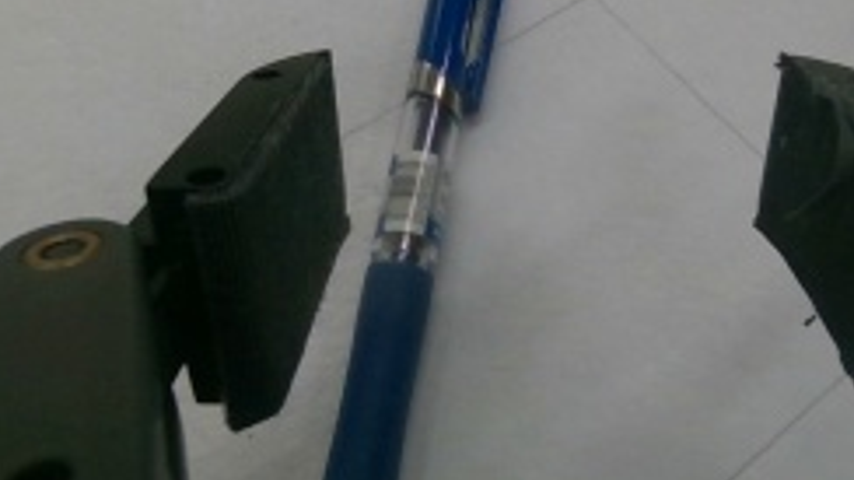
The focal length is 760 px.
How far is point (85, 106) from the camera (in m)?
0.155
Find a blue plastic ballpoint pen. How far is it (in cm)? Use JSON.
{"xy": [446, 92], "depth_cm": 14.8}
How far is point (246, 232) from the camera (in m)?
0.076
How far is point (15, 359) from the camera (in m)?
0.061
